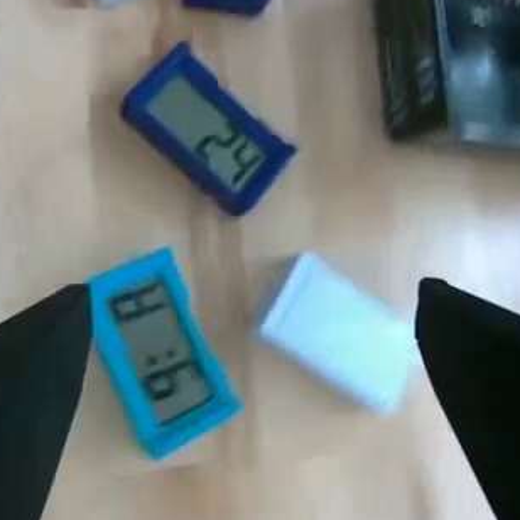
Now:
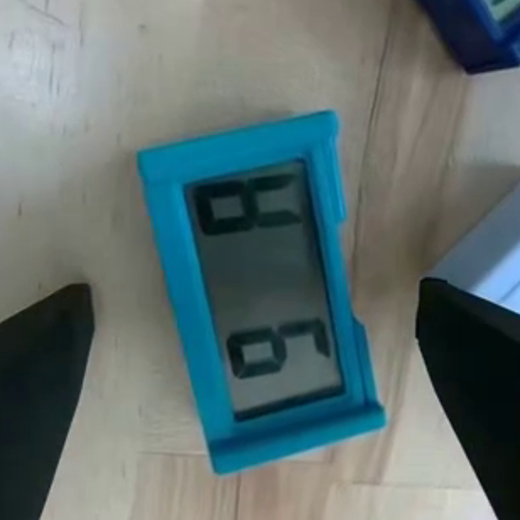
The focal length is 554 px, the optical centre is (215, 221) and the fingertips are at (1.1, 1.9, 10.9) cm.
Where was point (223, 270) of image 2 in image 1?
[133, 341]
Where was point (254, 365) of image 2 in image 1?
[160, 392]
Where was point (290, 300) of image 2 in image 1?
[171, 351]
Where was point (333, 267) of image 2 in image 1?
[191, 328]
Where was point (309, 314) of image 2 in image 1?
[183, 357]
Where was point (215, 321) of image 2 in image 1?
[134, 371]
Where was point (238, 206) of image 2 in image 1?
[133, 305]
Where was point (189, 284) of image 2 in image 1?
[116, 352]
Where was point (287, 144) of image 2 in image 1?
[152, 267]
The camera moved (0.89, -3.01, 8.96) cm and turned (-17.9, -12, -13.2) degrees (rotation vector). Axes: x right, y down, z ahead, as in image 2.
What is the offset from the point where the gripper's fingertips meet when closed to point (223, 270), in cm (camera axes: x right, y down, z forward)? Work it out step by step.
In image 1: (133, 341)
Lens distortion: small
With the camera's turn undone = (133, 341) rotated by (17.9, 12, 13.2) degrees = (245, 158)
Parallax in y = 158 - 270 = -112 px
Pixels from centre = 158 - 221 = -63 px
Depth = (focal length * move down - pixels from centre * move ahead) / parallax = (554 * (-3.01) - (-63) * 8.96) / (-112) = (-1667.54 - (-564.48)) / (-112) = -1103.06 / (-112) = 9.8 cm
Right of the camera = (x - centre x) * depth / focal length = (223 - 215) * 9.8 / 554 = 0.1 cm
Down from the camera = (y - centre y) * depth / focal length = (270 - 221) * 9.8 / 554 = 0.9 cm
Offset = (right, down, depth) - fingertips = (0.1, 0.9, 9.8) - (1.1, 1.9, 10.9) = (-1.0, -1.0, -1.1) cm
Between the fingers? maybe
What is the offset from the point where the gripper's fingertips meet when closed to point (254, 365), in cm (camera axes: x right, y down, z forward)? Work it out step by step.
In image 1: (160, 392)
Lens distortion: small
With the camera's turn undone = (160, 392) rotated by (17.9, 12, 13.2) degrees = (260, 211)
Parallax in y = 211 - 365 = -154 px
Pixels from centre = 211 - 221 = -10 px
Depth = (focal length * move down - pixels from centre * move ahead) / parallax = (554 * (-3.01) - (-10) * 8.96) / (-154) = (-1667.54 - (-89.6)) / (-154) = -1577.94 / (-154) = 10.2 cm
Right of the camera = (x - centre x) * depth / focal length = (254 - 215) * 10.2 / 554 = 0.7 cm
Down from the camera = (y - centre y) * depth / focal length = (365 - 221) * 10.2 / 554 = 2.7 cm
Offset = (right, down, depth) - fingertips = (0.7, 2.7, 10.2) - (1.1, 1.9, 10.9) = (-0.4, 0.8, -0.7) cm
Between the fingers? yes
